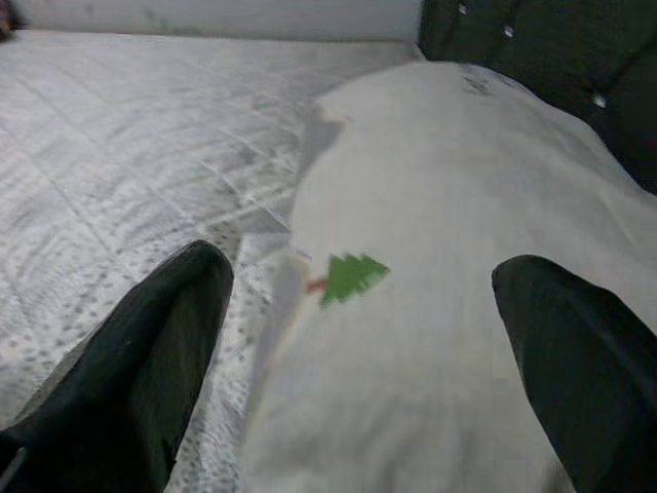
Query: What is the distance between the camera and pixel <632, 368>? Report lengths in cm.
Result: It's roughly 6.1 cm from the lens.
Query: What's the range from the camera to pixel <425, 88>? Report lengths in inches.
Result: It's 16.8 in away.
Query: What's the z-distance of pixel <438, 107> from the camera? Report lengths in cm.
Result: That's 38.4 cm.
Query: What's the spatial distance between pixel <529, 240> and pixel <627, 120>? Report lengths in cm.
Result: My estimate is 23.5 cm.
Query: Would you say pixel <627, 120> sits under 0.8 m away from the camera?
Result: yes
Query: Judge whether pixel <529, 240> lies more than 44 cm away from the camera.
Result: no
